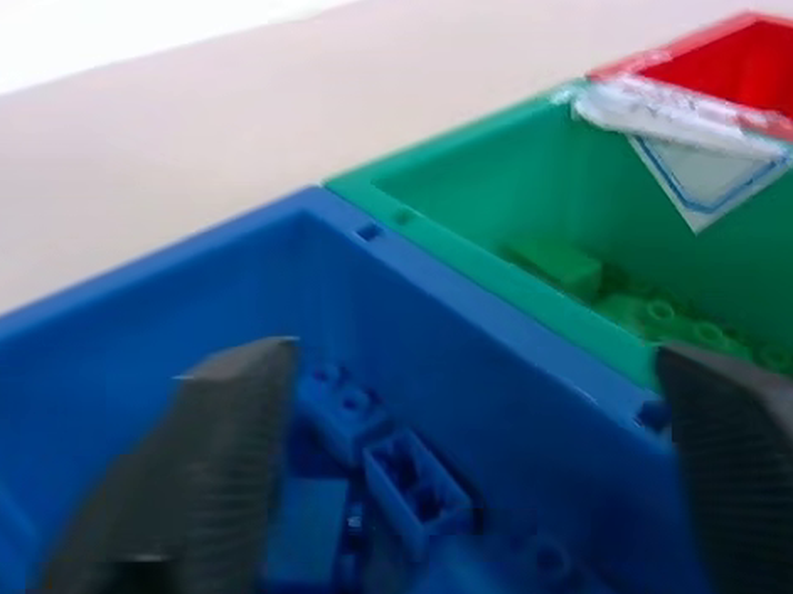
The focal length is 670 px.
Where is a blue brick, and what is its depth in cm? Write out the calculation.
Pixel: (345, 413)
Edge pixels: (318, 433), (363, 388)
Span in pixels = √((363 − 318)² + (433 − 388)²) = 64 px
Physical span ≈ 1.9 cm
Depth = focal length × physical span ÷ span in pixels = 670 × 1.9 ÷ 64 = 19.9 cm
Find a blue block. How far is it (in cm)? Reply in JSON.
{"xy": [416, 492], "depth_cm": 18.1}
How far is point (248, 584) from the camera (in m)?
0.076
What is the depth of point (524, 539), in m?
0.168
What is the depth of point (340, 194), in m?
0.194
